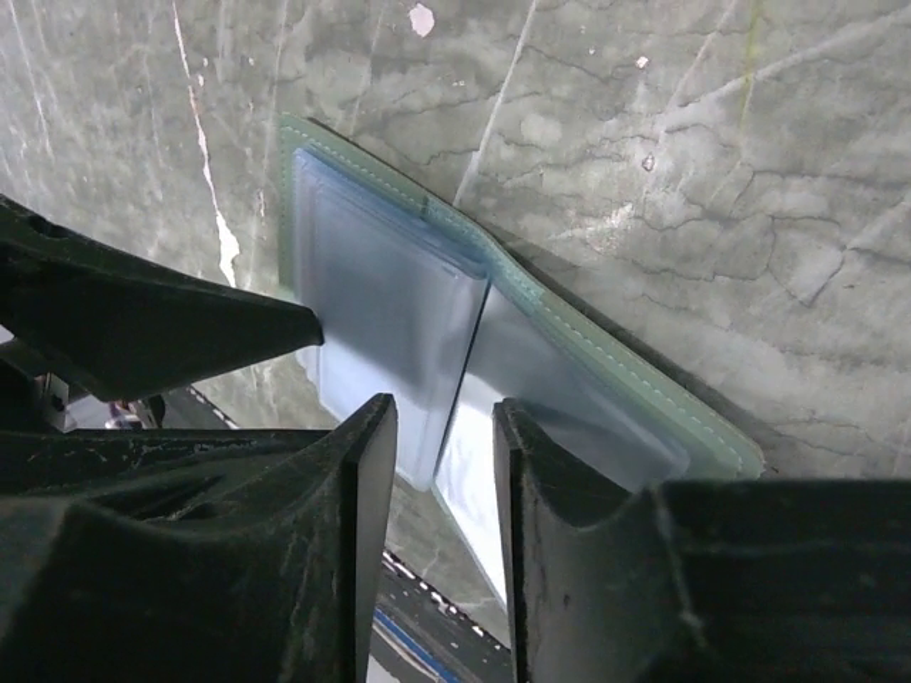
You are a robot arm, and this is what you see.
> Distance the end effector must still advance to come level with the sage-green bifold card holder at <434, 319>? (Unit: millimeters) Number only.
22
